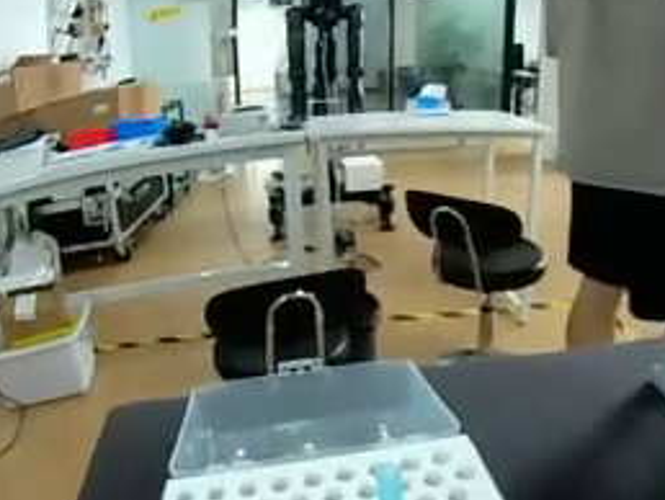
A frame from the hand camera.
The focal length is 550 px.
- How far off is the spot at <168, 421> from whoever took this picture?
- 0.35 m.
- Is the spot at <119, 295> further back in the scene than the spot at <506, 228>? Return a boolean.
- True
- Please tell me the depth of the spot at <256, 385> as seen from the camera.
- 0.31 m.
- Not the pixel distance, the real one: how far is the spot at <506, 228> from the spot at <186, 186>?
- 3.43 m.
